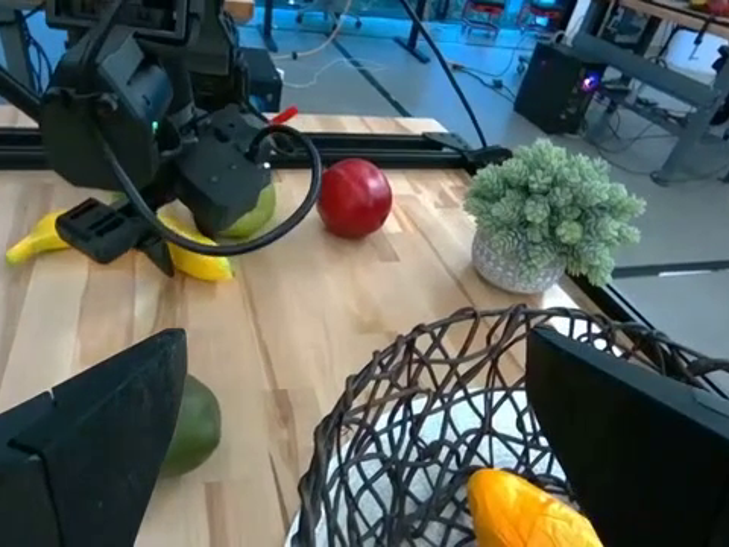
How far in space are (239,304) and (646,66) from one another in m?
3.506

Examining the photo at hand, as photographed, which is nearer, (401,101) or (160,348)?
(160,348)

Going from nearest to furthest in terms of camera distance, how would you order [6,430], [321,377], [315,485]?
[6,430] < [315,485] < [321,377]

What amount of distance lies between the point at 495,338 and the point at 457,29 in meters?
4.758

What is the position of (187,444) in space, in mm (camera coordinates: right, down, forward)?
(-102, 98, 273)

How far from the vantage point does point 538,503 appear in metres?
0.266

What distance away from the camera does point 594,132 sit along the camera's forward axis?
3.615 metres

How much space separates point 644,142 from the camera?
3.616m

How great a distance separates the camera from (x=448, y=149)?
73.6cm

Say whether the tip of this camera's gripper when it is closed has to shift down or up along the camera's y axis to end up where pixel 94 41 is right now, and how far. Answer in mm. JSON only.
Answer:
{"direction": "up", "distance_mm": 135}

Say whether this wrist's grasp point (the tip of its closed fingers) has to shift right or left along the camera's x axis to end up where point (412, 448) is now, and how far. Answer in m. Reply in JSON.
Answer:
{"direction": "right", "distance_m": 0.029}

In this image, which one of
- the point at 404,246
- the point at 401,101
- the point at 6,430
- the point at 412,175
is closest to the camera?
the point at 6,430

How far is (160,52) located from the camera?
274 mm

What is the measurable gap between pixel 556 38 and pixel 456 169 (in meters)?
3.462

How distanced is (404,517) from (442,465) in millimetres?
41

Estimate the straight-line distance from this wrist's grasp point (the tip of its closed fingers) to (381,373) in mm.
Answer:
158

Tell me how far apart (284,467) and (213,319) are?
0.477ft

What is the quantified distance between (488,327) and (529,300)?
0.071 m

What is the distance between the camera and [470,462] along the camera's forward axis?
335 millimetres

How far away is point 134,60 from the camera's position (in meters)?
0.260

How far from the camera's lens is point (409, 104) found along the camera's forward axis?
3.430 metres

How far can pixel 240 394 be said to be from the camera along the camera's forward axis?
35.6 centimetres

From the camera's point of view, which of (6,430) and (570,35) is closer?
(6,430)

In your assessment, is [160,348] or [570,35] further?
[570,35]

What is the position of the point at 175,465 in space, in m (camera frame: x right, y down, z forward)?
(-0.109, 0.111, 0.274)

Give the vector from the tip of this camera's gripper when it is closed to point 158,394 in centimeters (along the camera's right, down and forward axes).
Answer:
(-3.8, 0.5, -2.2)

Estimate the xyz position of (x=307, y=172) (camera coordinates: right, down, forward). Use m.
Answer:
(-0.076, -0.133, 0.641)
